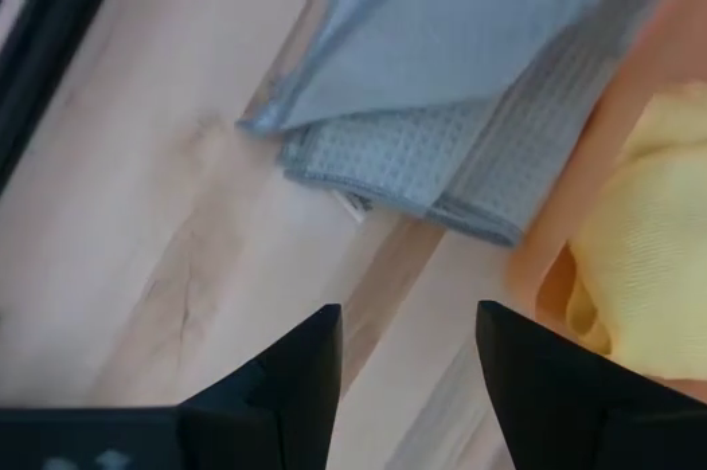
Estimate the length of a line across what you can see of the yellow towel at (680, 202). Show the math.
Real span: about 14.6 cm
Opposite edges: (680, 86), (680, 378)
Apparent span = 378 - 86 = 292 px
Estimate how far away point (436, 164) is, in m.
0.24
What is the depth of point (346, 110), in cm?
22.5
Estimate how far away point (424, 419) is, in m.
0.26
